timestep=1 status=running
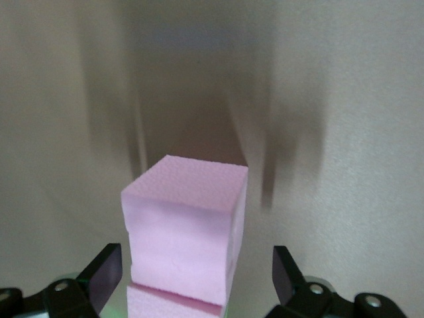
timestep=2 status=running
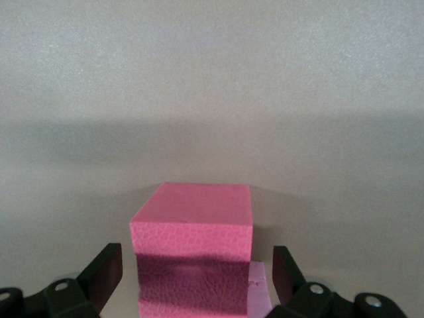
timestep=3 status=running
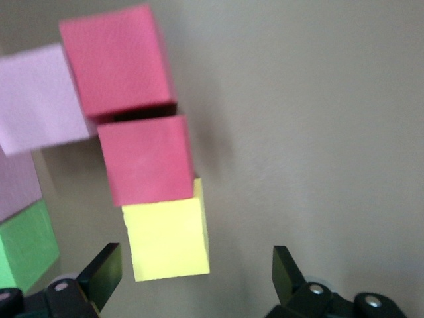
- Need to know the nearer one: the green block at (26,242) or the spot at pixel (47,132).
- the spot at pixel (47,132)
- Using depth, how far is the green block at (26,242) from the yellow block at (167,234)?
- 4.9 inches
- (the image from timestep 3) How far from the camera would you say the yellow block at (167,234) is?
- 7.5 inches
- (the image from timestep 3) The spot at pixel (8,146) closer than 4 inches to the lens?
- no
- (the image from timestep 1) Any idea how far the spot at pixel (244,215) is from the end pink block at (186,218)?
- 2.6 inches
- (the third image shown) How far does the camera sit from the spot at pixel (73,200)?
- 9.6 inches
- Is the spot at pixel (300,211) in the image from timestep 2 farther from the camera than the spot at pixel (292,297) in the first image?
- yes
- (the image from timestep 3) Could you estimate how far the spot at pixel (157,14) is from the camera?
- 8.4 inches
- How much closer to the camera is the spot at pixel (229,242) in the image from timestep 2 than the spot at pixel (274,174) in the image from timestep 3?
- 4.9 inches
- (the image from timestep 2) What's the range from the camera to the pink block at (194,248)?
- 4.9 inches
